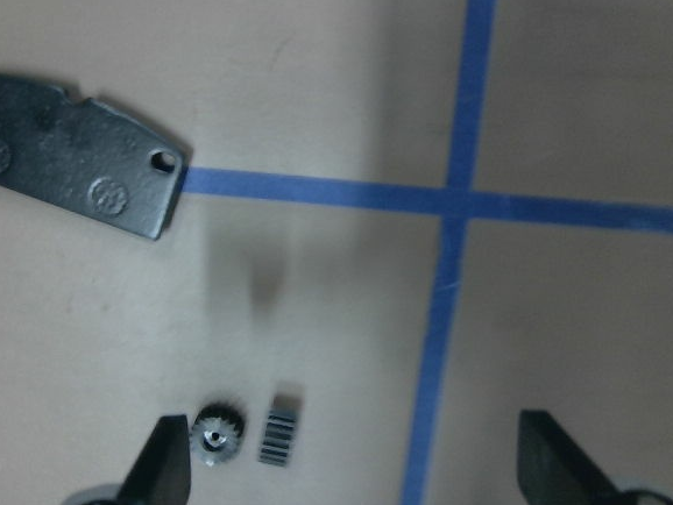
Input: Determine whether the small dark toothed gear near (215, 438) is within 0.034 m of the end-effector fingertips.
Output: Nope
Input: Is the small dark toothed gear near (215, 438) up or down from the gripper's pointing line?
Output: Down
